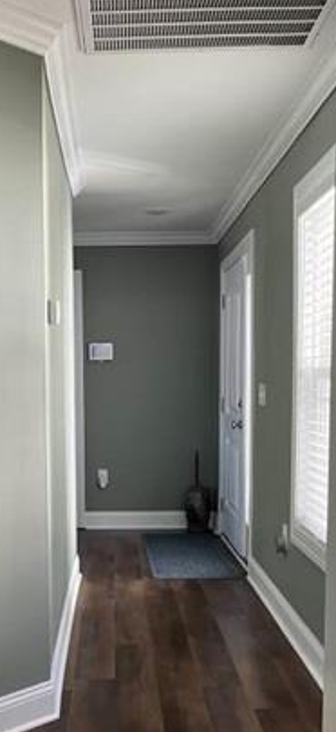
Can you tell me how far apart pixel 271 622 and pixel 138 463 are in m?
2.48

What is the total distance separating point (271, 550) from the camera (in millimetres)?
4086

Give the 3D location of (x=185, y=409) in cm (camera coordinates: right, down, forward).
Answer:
(14, 37, 613)

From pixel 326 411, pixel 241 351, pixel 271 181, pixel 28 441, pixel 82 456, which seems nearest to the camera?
pixel 28 441

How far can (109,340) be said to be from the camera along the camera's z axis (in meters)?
6.07

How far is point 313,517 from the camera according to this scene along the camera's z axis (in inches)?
131

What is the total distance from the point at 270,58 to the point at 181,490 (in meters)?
3.79

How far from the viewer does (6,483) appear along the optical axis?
8.44ft

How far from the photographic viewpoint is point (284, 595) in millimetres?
3755

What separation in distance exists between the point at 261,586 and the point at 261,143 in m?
2.39

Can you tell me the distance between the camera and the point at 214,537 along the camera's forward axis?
578cm

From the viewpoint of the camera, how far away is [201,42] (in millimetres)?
2825

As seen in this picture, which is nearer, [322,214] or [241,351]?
[322,214]

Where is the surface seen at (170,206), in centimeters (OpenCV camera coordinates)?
(1, -105, 529)

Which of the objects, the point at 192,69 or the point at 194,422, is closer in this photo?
the point at 192,69

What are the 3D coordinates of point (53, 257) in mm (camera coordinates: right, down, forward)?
(-493, -453, 3289)

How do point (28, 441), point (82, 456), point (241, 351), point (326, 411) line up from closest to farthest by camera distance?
1. point (28, 441)
2. point (326, 411)
3. point (241, 351)
4. point (82, 456)

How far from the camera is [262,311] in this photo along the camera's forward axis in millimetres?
4357

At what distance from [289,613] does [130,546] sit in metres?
2.04

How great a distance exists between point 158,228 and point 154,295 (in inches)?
20.2

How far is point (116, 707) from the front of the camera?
2740mm

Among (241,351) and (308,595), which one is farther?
(241,351)

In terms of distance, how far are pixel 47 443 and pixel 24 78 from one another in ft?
4.13
